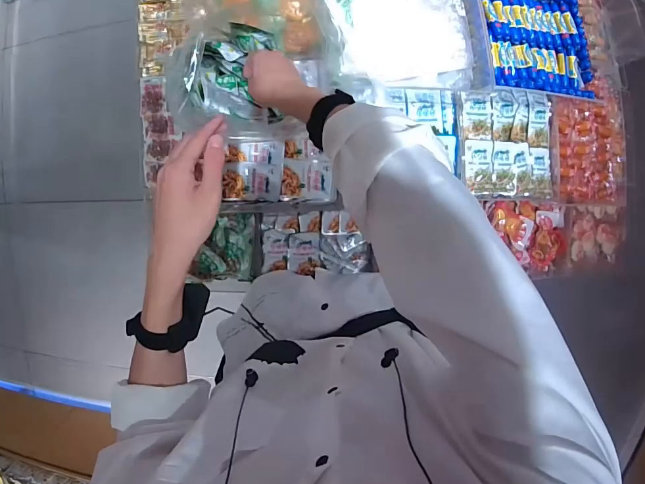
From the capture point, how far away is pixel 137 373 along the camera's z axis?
1.301 ft

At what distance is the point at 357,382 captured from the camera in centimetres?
38.1

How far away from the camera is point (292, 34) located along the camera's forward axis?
2.194ft

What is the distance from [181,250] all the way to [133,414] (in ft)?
0.640

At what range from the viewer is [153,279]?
1.245 feet

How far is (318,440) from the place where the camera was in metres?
0.286

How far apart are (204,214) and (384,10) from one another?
1.702 feet

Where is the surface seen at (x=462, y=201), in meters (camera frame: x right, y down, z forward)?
(0.107, -0.028, 0.288)

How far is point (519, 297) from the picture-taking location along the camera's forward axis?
0.799 feet

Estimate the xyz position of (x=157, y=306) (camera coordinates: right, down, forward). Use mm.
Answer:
(-164, 68, 379)

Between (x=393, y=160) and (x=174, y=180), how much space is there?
203mm

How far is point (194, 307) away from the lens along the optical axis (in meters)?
0.435

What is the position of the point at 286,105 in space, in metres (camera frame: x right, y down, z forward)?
(-0.036, -0.154, 0.437)

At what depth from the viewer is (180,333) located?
0.408 m

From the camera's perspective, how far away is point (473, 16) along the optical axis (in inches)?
23.40
